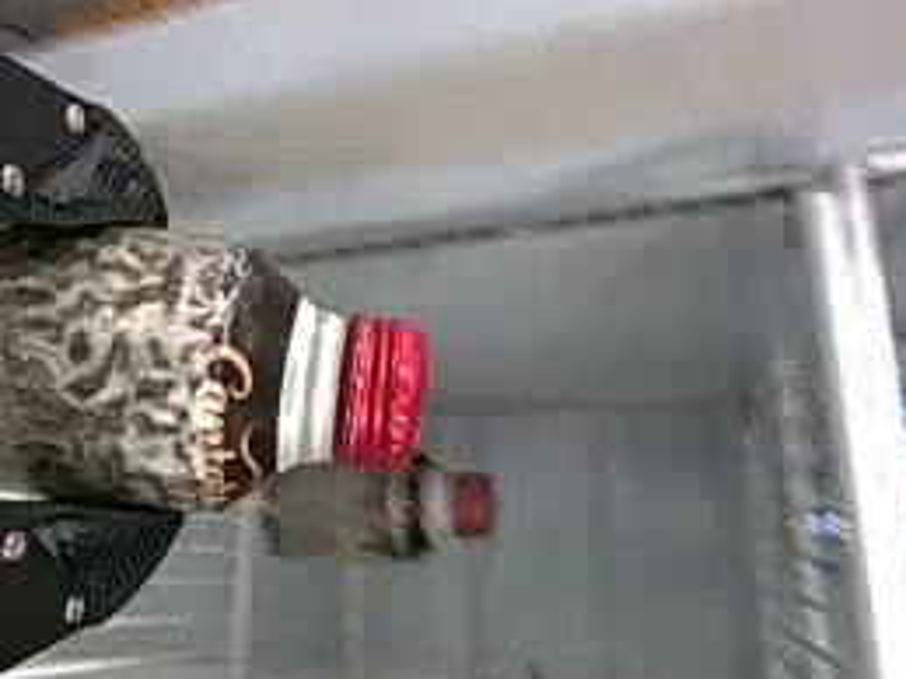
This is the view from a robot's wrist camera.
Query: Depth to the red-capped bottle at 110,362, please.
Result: ~137 millimetres
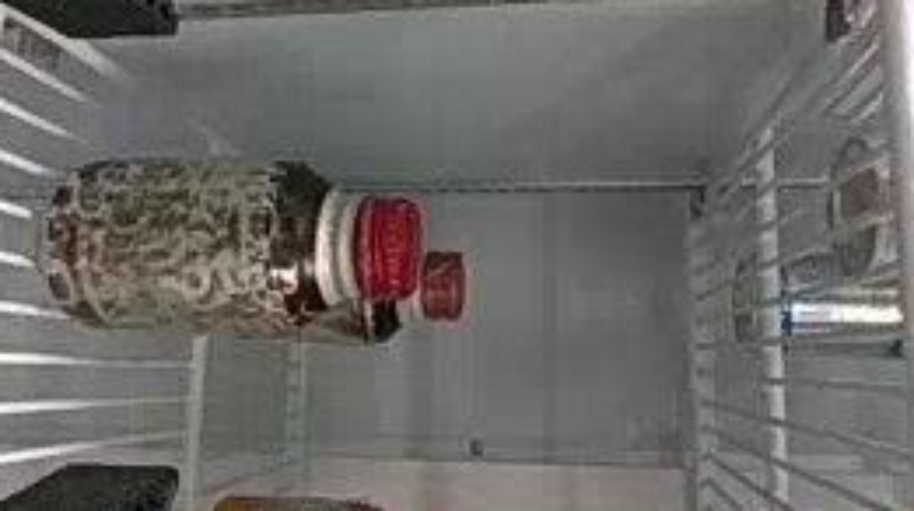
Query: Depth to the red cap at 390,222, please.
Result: ~273 millimetres
